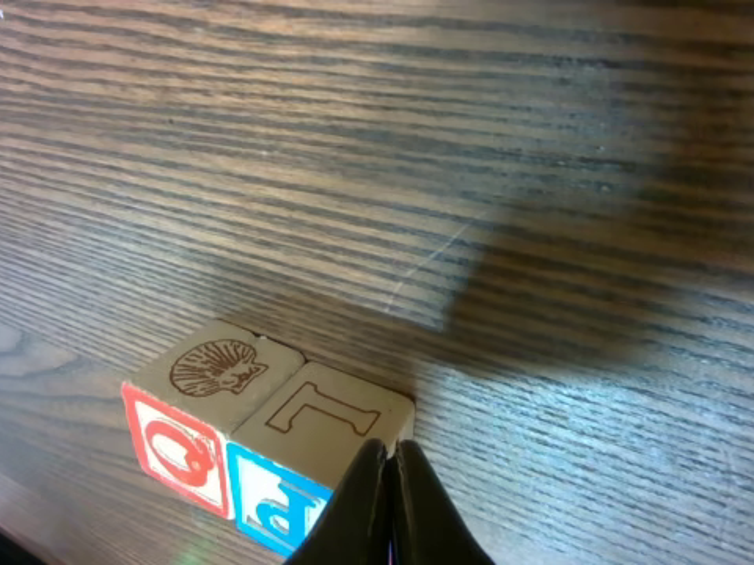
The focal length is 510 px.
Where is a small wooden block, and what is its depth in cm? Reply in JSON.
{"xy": [201, 386], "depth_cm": 11.2}
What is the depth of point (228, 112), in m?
0.105
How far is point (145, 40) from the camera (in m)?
0.107
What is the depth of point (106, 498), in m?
0.229
